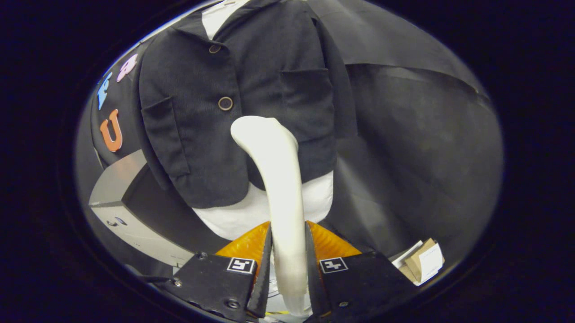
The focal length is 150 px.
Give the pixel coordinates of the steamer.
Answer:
(278,179)

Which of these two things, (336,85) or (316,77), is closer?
(316,77)

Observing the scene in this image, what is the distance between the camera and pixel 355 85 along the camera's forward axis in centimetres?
43.4

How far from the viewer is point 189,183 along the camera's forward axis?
212 mm

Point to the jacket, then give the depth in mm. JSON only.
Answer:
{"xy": [251, 89], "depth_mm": 188}

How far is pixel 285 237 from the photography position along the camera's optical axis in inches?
4.23

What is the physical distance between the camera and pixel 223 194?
236 mm

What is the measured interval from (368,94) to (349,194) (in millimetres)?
640

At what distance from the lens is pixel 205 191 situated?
225 mm

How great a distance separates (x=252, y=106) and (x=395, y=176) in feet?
1.95

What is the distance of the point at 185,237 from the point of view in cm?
26.3

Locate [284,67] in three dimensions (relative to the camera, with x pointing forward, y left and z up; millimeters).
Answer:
(181, 12, 179)

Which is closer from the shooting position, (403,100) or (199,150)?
(199,150)

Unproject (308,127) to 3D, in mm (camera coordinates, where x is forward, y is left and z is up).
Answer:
(238, -29, 71)

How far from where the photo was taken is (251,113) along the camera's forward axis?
0.674 ft

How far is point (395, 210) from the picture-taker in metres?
0.54

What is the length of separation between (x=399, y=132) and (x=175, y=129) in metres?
0.59

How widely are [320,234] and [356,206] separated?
0.79 metres

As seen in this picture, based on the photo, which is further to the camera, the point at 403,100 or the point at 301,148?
the point at 403,100
